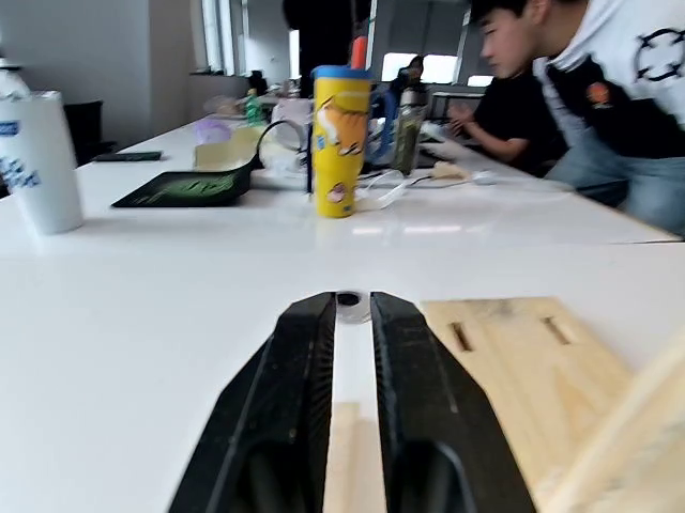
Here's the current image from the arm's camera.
Ranking the surface at [333, 218] and the surface at [133, 373] by depth, the farther comes out as the surface at [333, 218].
Ranking the surface at [517, 338] and the surface at [655, 55] by depth, the farther comes out as the surface at [655, 55].
Ranking the surface at [291, 328] and the surface at [358, 155] by depth, the farther comes out as the surface at [358, 155].
The depth of the surface at [332, 135] is 0.488 metres.
